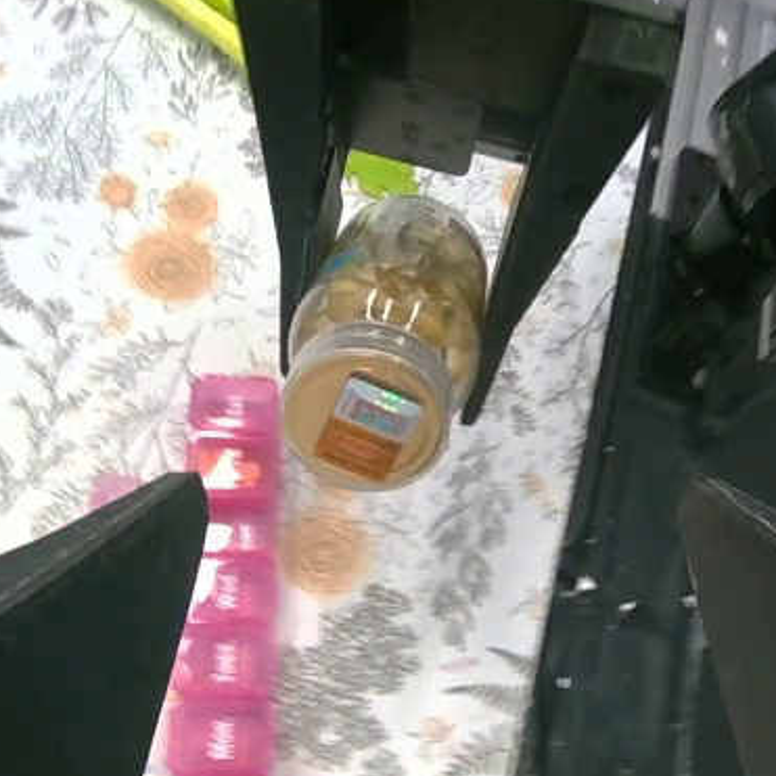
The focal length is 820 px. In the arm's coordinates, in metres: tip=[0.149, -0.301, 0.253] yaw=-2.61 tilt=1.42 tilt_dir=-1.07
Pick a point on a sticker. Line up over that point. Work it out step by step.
Sticker: at (369, 429)
Going straight down, the gripper lands at: (322, 715)
Offset right in the picture ≈ -0.012 m (as if seen from straight overhead; perspective puts the point's pixel right of the landing spot)
Offset up in the picture ≈ 0.028 m
Picture right, in the arm's axes = (cos(yaw), sin(yaw)) = (cos(-2.61), sin(-2.61)) = (-0.862, -0.507)
Picture up, in the arm's axes = (-sin(yaw), cos(yaw)) = (0.507, -0.862)
Move = offset right × picture right + offset up × picture up = -0.012 × (-0.862, -0.507) + 0.028 × (0.507, -0.862) = (0.025, -0.018) m
Target = tip + move = (0.149, -0.301) + (0.025, -0.018) = (0.174, -0.319) m
Length of the move = √(0.025² + (-0.018)²) = 0.031 m
Lined up before moving (within 0.02 m)? 0.031 ≥ 0.02, so no
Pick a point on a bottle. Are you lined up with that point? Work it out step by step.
Bottle: at (388, 325)
Going straight down, the gripper lands at: (322, 715)
Offset right in the picture ≈ -0.009 m (as if seen from straight overhead; perspective puts the point's pixel right of the landing spot)
Offset up in the picture ≈ 0.054 m
Picture right, in the arm's axes = (cos(yaw), sin(yaw)) = (cos(-2.61), sin(-2.61)) = (-0.862, -0.507)
Picture up, in the arm's axes = (-sin(yaw), cos(yaw)) = (0.507, -0.862)
Move = offset right × picture right + offset up × picture up = -0.009 × (-0.862, -0.507) + 0.054 × (0.507, -0.862) = (0.035, -0.042) m
Target = tip + move = (0.149, -0.301) + (0.035, -0.042) = (0.184, -0.343) m
Length of the move = √(0.035² + (-0.042)²) = 0.055 m
Lined up (within 0.02 m)? 0.055 ≥ 0.02, so no
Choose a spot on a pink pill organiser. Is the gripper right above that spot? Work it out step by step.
Pink pill organiser: at (220, 724)
Going straight down, the gripper lands at: (322, 715)
Offset right in the picture ≈ -0.041 m
Offset up in the picture ≈ -0.010 m
Picture right, in the arm's axes = (cos(yaw), sin(yaw)) = (cos(-2.61), sin(-2.61)) = (-0.862, -0.507)
Picture up, in the arm's axes = (-sin(yaw), cos(yaw)) = (0.507, -0.862)
Move = offset right × picture right + offset up × picture up = -0.041 × (-0.862, -0.507) + (-0.010) × (0.507, -0.862) = (0.030, 0.029) m
Target = tip + move = (0.149, -0.301) + (0.030, 0.029) = (0.179, -0.272) m
Length of the move = √(0.030² + 0.029²) = 0.042 m
Lined up (within 0.02 m)? 0.042 ≥ 0.02, so no
